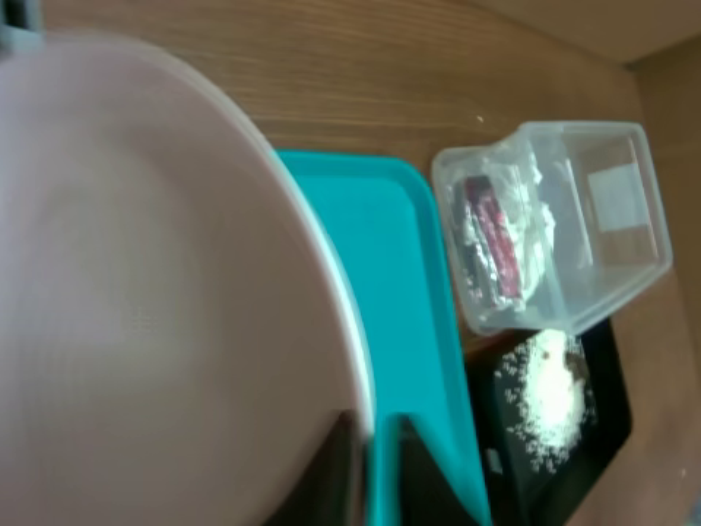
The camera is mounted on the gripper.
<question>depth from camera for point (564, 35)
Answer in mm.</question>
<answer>Looks like 689 mm.</answer>
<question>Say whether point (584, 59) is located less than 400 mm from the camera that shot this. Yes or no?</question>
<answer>No</answer>
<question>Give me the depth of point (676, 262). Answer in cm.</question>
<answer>91.3 cm.</answer>
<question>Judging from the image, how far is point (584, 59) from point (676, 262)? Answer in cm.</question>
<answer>Estimated: 45.7 cm.</answer>
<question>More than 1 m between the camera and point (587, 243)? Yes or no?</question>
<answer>No</answer>
